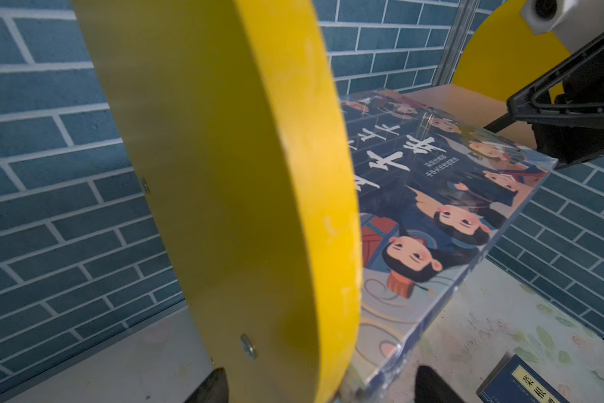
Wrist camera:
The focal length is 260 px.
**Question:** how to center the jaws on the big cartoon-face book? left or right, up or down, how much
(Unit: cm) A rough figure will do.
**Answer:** right: 8 centimetres, up: 4 centimetres

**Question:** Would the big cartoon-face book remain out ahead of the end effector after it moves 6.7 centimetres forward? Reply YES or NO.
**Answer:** YES

